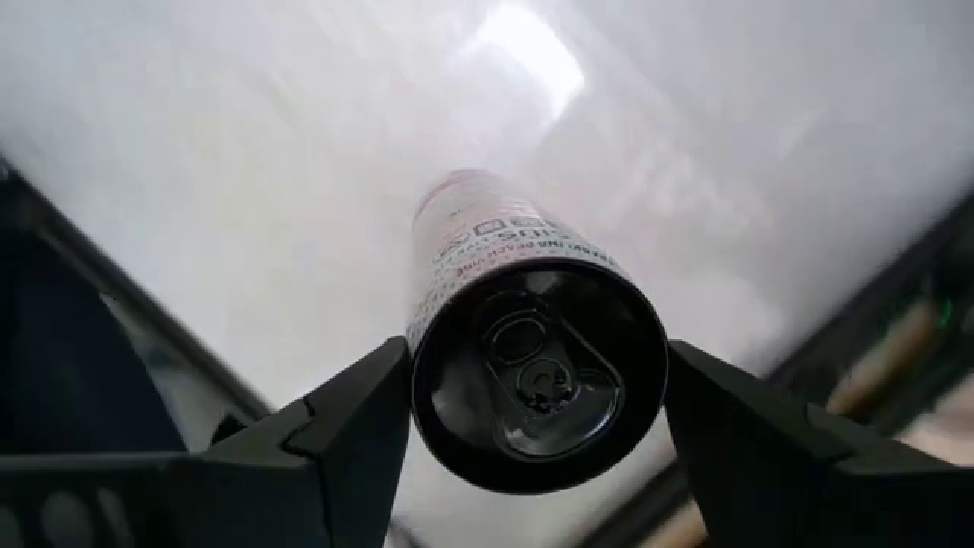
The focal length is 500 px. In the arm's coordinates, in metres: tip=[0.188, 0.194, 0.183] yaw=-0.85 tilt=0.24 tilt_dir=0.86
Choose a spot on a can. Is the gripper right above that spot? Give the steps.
Can: pixel (536, 335)
Where the gripper would land: (539, 360)
Offset right in the image ≈ -0.001 m
Offset up in the image ≈ 0.009 m
Image right, in the arm's axes = (cos(yaw), sin(yaw)) = (cos(-0.85), sin(-0.85)) = (0.660, -0.751)
Image up, in the arm's axes = (-sin(yaw), cos(yaw)) = (0.751, 0.660)
Move = offset right × image right + offset up × image up = -0.001 × (0.660, -0.751) + 0.009 × (0.751, 0.660) = (0.006, 0.007) m
New position = tip + move = (0.188, 0.194) + (0.006, 0.007) = (0.194, 0.201) m
Length of the move = √(0.006² + 0.007²) = 0.009 m
Lined up (within 0.02 m)? 0.009 < 0.02, so yes
